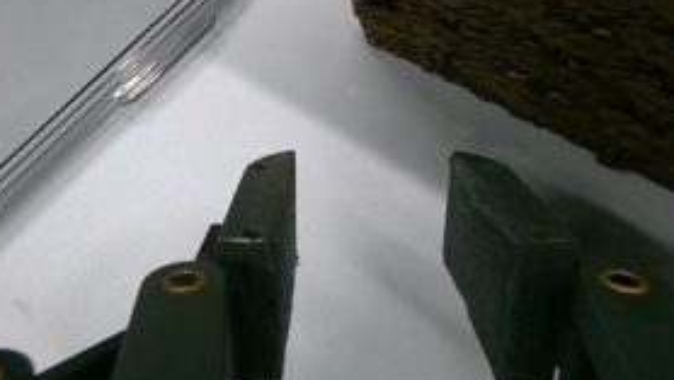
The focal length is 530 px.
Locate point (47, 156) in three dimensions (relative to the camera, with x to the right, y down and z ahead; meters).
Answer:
(-0.087, -0.010, 0.155)

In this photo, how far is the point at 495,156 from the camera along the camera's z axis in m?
0.146

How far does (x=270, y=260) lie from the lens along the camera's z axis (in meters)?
0.073

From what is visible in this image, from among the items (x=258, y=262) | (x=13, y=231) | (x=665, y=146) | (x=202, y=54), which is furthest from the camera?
(x=202, y=54)

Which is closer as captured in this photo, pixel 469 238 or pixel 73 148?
pixel 469 238

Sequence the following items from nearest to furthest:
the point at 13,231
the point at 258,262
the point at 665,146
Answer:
the point at 258,262 → the point at 665,146 → the point at 13,231

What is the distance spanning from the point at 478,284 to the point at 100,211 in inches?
4.25

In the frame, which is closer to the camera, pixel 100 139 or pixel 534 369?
pixel 534 369

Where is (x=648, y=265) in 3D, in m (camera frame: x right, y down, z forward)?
(0.077, 0.018, 0.131)

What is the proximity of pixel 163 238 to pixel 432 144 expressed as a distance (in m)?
0.079

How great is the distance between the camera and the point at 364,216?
0.141 m

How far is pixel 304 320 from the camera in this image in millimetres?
131

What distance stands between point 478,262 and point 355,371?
5.3 cm

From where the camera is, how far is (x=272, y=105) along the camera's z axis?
15.8cm

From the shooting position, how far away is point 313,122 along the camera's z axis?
0.507 feet

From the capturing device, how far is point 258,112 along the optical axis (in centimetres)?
15.7

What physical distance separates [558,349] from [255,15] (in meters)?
0.141

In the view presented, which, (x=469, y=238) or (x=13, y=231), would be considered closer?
(x=469, y=238)

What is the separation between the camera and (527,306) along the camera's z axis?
7.4 centimetres

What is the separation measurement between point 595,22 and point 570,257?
0.066 metres

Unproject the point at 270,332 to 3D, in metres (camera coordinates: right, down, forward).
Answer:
(-0.010, 0.020, 0.076)

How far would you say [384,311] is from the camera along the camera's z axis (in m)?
0.130
